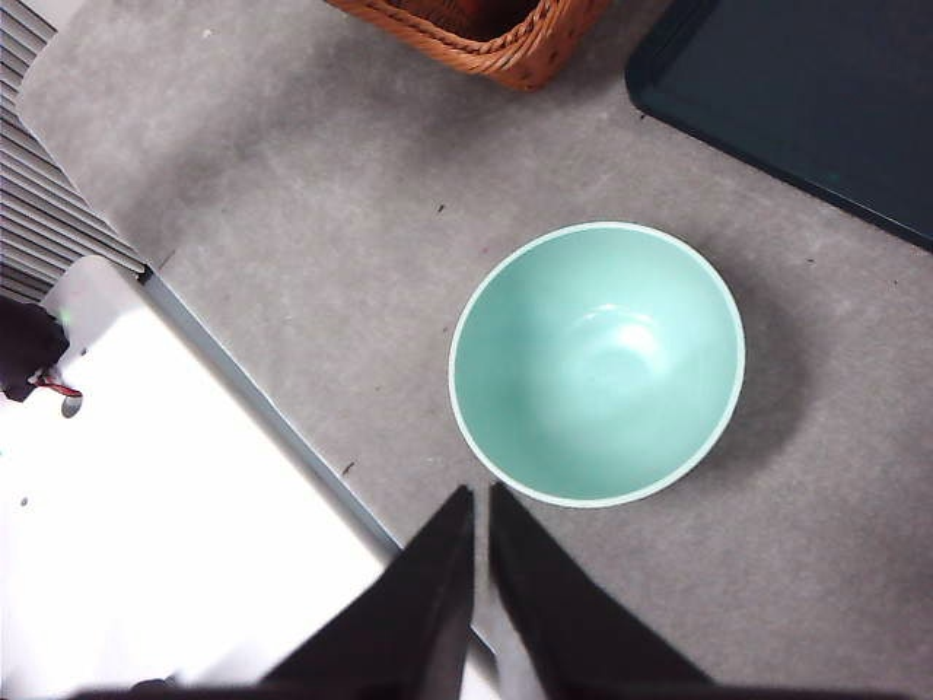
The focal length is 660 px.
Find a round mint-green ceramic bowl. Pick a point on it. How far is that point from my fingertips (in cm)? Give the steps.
Where the fingertips would meet: at (483, 506), depth ≈ 12.3 cm
Round mint-green ceramic bowl: at (598, 350), depth ≈ 32.1 cm
Forward = object depth - fingertip depth = 32.1 - 12.3 = 19.8 cm
Right of the fingertips ≈ 5.8 cm
Down from the fingertips ≈ -2.8 cm
Straight-line distance = √(forward² + right² + down²) = √(19.8² + 5.8² + (-2.8)²) = 20.8 cm
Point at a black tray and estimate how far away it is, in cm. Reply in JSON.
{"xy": [814, 91], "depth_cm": 31.9}
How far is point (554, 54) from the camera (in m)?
0.362
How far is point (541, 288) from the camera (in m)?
0.310
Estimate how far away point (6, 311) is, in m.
0.448
